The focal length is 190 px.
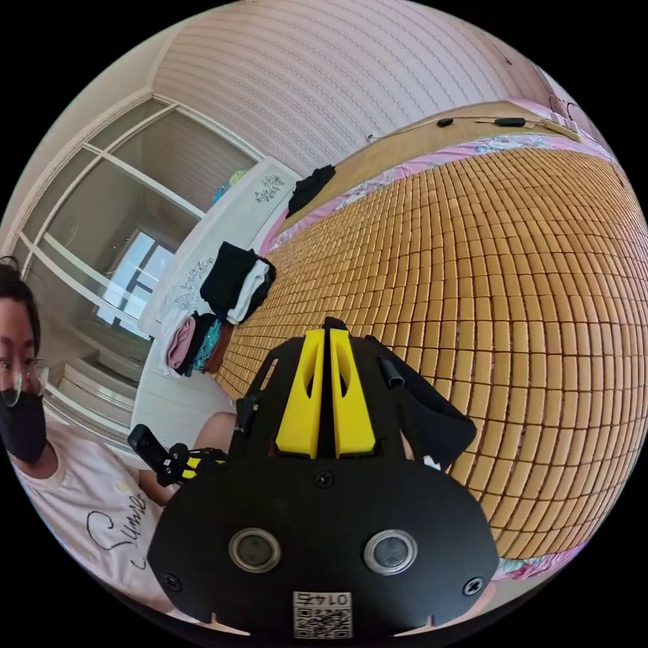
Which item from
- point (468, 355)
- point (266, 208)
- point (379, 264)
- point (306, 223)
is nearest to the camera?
point (468, 355)

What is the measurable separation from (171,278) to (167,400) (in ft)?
3.910

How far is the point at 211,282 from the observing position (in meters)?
1.002

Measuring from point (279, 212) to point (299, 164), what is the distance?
2.616 ft

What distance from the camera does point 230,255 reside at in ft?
3.201

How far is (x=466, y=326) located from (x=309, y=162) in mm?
2666

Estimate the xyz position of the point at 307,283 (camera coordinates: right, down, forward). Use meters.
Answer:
(-0.077, -0.204, 0.792)

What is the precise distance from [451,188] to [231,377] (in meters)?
1.263

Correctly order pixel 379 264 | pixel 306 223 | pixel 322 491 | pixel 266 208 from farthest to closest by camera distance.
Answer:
pixel 266 208 → pixel 306 223 → pixel 379 264 → pixel 322 491

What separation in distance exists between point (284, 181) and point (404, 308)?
98.03 inches

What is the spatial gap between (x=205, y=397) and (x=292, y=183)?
275.9cm

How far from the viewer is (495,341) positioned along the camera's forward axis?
0.243 m

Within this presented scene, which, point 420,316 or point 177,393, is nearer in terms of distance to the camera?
point 420,316

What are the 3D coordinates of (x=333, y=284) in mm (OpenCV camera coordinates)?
(27, -165, 661)

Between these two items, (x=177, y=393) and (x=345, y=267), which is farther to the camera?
(x=177, y=393)

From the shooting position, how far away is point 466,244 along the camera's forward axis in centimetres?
35.0

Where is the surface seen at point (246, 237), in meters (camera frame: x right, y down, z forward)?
(-0.830, -0.979, 1.760)

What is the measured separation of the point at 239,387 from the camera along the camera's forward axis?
0.794 metres

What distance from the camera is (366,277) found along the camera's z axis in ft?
1.833

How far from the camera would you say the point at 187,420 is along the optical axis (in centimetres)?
155.0

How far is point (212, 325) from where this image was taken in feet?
3.574

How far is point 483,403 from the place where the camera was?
22.1cm
